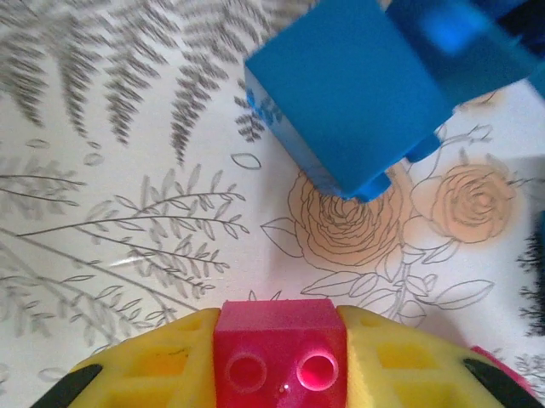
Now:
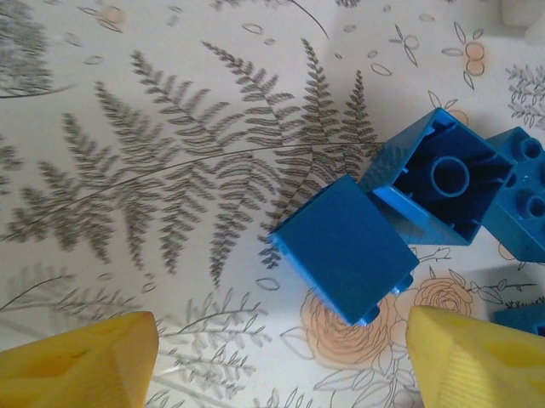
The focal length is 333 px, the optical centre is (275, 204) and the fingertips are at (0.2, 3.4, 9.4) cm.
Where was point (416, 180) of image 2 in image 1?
out of view
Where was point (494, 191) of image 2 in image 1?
out of view
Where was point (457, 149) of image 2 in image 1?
out of view
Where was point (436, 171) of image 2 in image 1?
out of view
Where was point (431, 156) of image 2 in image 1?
out of view
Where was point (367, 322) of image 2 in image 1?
[372, 194]
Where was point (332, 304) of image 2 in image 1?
[323, 167]
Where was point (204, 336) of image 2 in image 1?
[165, 222]
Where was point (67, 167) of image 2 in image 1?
out of view
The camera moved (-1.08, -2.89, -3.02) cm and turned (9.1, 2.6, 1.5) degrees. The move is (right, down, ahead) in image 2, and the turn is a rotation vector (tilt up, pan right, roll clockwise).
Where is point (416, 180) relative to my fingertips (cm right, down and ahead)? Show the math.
Same point in image 1: out of view, so can't triangulate
Estimated depth ≈ 11.0 cm
Right of the camera = (x - centre x) * depth / focal length = (416 - 275) * 11.0 / 333 = 4.7 cm
Down from the camera = (y - centre y) * depth / focal length = (180 - 204) * 11.0 / 333 = -0.8 cm
From the fingertips = (right, down, depth) - fingertips = (4.7, -0.8, 11.0) - (0.2, 3.4, 9.4) = (4.5, -4.2, 1.6) cm
Between the fingers? no
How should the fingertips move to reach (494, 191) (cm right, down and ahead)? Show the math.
Same point in image 1: out of view, so can't triangulate
Estimated depth ≈ 10.3 cm
Right of the camera = (x - centre x) * depth / focal length = (494 - 275) * 10.3 / 333 = 6.8 cm
Down from the camera = (y - centre y) * depth / focal length = (191 - 204) * 10.3 / 333 = -0.4 cm
From the fingertips = (right, down, depth) - fingertips = (6.8, -0.4, 10.3) - (0.2, 3.4, 9.4) = (6.6, -3.8, 0.9) cm
Between the fingers? no
